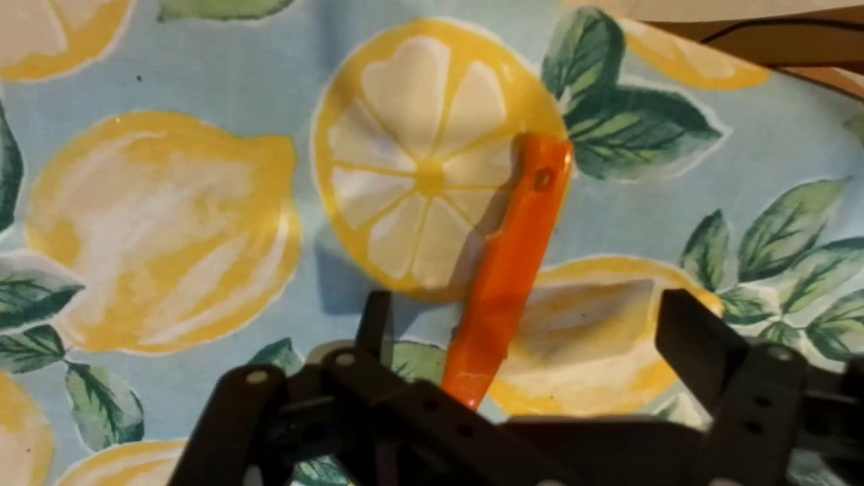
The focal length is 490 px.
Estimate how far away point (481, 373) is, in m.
0.164
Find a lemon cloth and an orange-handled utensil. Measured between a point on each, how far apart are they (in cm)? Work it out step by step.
Lemon cloth: pixel (259, 167), depth ≈ 13.9 cm
Orange-handled utensil: pixel (517, 244), depth ≈ 14.9 cm
Gap across the image ≈ 7.7 cm
Depth gap = 14.9 - 13.9 = 1.0 cm
Distance = √(gap across the image² + depth gap²) = √(7.7² + 1.0²) = 7.8 cm
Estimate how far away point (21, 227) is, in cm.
13.7
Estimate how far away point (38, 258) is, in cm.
14.1
